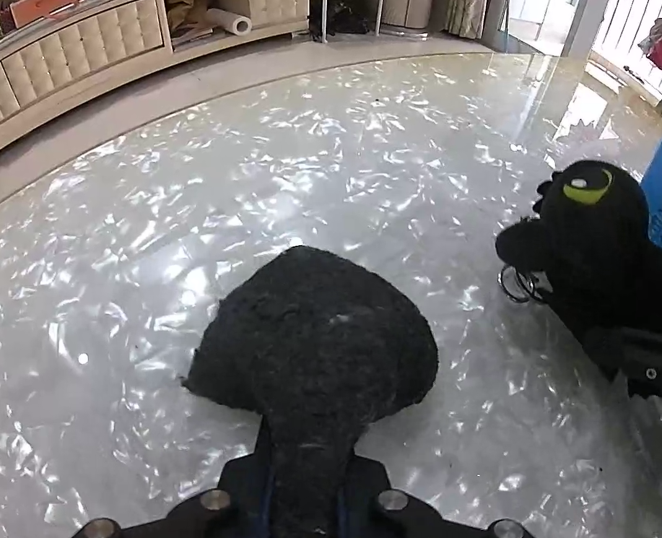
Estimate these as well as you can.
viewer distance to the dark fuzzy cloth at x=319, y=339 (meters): 0.107
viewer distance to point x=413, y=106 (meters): 0.276
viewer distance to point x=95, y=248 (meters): 0.172
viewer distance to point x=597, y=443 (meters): 0.132
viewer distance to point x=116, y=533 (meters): 0.054
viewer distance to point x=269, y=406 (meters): 0.099
